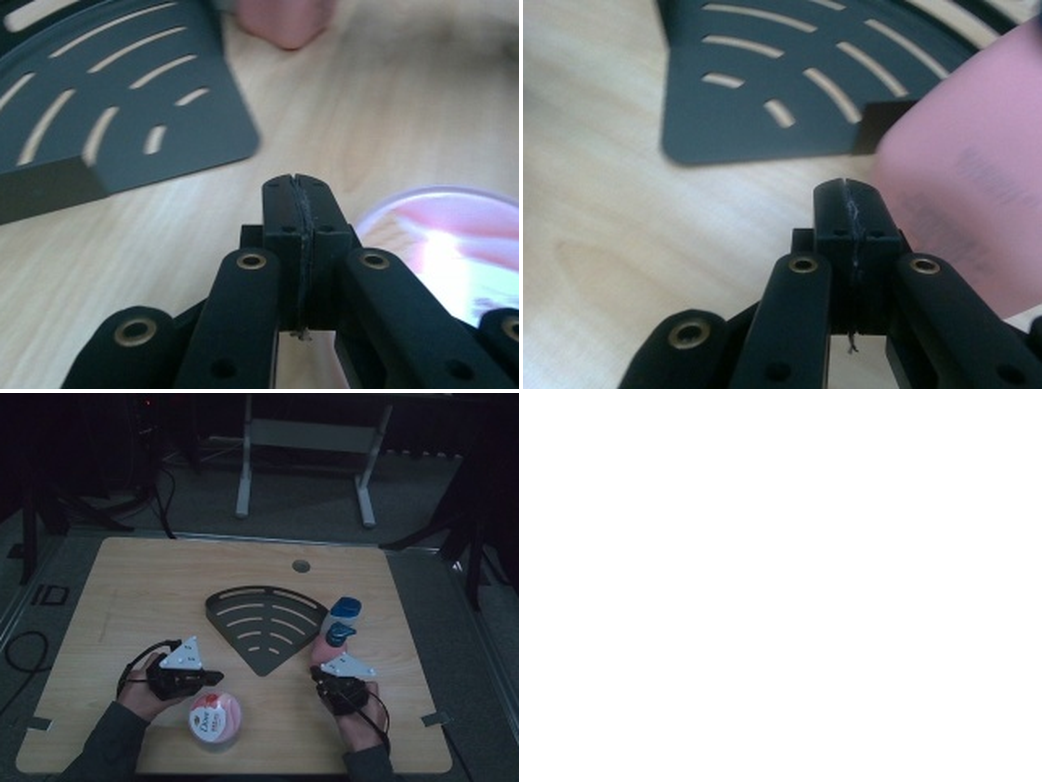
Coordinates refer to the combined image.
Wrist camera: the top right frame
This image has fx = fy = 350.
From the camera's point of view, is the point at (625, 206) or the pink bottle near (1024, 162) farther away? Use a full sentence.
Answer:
Of the pair the pink bottle near (1024, 162) and the point at (625, 206), the one farther out is the point at (625, 206).
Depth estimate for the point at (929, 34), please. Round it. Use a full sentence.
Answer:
In this image, the depth of the point at (929, 34) is roughly 26cm.
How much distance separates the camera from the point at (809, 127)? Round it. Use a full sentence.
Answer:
The camera sees the point at (809, 127) at a depth of 20cm.
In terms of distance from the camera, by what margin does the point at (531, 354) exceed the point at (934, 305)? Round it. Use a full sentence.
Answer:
The additional distance from the camera to the point at (531, 354), beyond the point at (934, 305), is 8cm.
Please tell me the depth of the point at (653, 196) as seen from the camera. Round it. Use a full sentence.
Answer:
The image puts the point at (653, 196) at a depth of 18cm.
